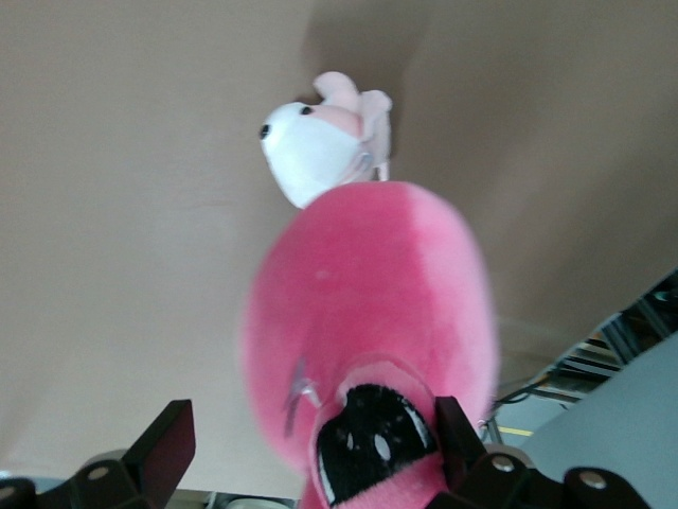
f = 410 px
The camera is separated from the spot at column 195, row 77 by 47 centimeters.
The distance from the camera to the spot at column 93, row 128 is 50 centimeters.
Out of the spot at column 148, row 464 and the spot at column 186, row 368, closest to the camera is the spot at column 148, row 464.
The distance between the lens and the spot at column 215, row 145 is 52 centimeters.
